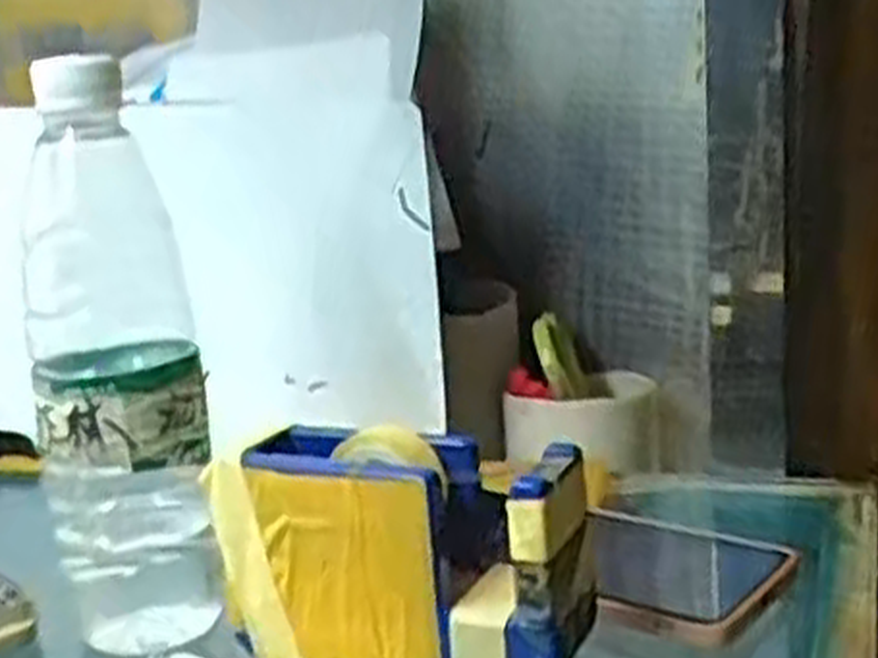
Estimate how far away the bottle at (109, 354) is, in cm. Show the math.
Endpoints: (78, 53), (151, 655)
Real size ≈ 23.6 cm
Size in pixels = √((151 − 78)² + (655 − 53)²) = 606 px
Focal length ≈ 1260 px
Depth = focal length × real size / size in pixels = 1260 × 23.6 / 606 = 49.1 cm
